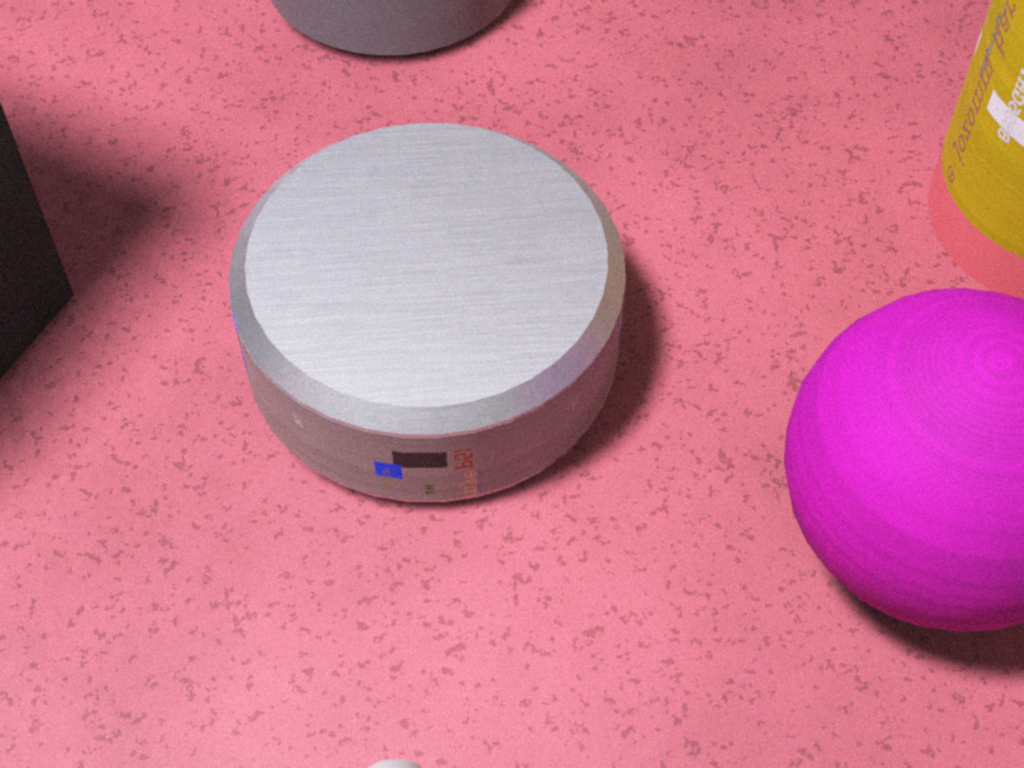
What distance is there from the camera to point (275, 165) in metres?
0.388

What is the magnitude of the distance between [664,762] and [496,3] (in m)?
0.209

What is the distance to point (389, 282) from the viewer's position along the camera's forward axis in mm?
323

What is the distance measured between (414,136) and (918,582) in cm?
14.8

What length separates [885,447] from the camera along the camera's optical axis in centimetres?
27.4

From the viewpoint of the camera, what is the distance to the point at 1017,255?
35.3cm

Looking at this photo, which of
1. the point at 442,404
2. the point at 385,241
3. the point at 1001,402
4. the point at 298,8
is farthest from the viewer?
the point at 298,8

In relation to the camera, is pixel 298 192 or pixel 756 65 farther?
pixel 756 65

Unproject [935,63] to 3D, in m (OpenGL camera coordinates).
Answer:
(0.113, 0.085, -0.409)

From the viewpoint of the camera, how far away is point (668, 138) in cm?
39.3

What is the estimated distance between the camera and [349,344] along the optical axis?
314 millimetres

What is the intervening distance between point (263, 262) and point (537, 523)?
8.1 cm

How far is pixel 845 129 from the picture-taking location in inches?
15.57

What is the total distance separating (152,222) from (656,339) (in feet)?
0.416

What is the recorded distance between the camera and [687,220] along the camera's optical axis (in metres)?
0.378

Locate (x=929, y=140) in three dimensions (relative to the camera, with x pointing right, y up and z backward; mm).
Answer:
(107, 62, -393)

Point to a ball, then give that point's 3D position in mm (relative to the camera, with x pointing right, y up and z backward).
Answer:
[918, 459], at (72, -13, -271)

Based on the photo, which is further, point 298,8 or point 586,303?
point 298,8
